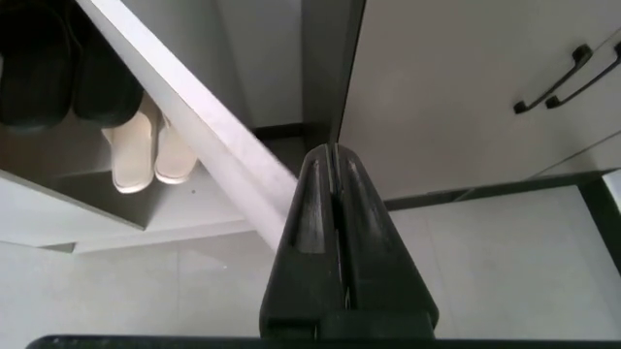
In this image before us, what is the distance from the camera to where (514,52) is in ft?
1.120

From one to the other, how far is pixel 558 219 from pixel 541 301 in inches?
10.37

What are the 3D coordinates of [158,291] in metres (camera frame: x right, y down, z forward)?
(-0.432, 0.339, 0.913)

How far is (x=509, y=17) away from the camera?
0.952ft

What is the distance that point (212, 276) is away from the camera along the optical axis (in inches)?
36.47

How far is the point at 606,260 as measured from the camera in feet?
3.169

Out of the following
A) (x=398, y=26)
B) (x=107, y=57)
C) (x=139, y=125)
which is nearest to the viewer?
(x=398, y=26)

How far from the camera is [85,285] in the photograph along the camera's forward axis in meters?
0.912

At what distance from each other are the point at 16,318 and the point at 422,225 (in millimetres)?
1192

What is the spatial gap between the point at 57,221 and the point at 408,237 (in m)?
0.877

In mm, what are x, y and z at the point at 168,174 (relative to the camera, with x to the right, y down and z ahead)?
(-257, 3, 583)

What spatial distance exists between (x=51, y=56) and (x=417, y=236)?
3.068 feet

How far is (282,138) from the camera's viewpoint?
3.420ft

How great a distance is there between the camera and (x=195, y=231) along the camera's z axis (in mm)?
936

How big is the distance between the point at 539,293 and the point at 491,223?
23.3 centimetres

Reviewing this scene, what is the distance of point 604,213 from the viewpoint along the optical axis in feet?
3.200

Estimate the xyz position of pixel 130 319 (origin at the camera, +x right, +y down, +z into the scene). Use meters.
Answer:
(-0.502, 0.411, 0.891)

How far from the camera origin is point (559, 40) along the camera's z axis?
13.29 inches

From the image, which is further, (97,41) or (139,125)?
(139,125)

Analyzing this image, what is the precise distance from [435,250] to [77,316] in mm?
1046

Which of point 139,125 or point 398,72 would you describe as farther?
point 139,125

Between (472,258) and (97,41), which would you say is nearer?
(97,41)

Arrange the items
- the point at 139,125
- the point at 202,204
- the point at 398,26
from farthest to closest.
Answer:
the point at 202,204
the point at 139,125
the point at 398,26
